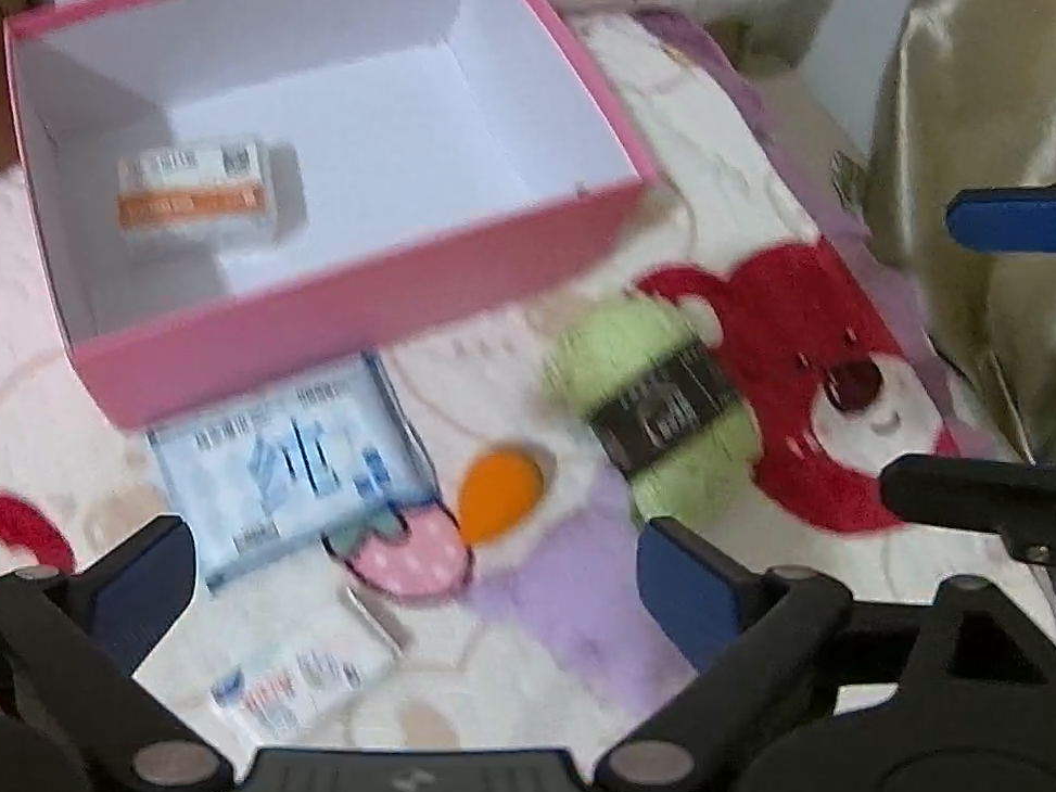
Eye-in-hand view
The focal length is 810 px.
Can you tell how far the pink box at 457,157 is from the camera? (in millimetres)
498 mm.
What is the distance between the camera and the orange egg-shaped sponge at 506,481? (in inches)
15.2 in.
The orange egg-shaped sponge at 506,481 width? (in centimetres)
4.7 cm.
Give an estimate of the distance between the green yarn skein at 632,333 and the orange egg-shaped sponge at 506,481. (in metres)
0.095 m.
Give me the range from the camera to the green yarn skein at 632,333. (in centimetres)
38.8 cm.
